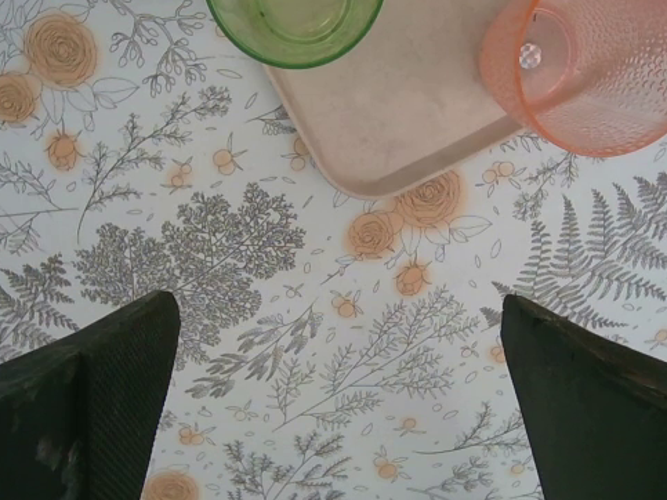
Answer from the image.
What's the as-the-crow-flies distance from point [73, 481] to point [533, 486]? I need it in cm. Number only.
=> 38.4
So how far away from us is point [490, 387] in this picture? I need it in cm. Number only.
=> 36.9
Not the pixel distance, the real one: how far is point [13, 198] from point [490, 387]? I need it in cm. Number only.
=> 32.7
Length of the straight line joining point [124, 173] and point [153, 11]? I need it in cm. Number only.
=> 9.2
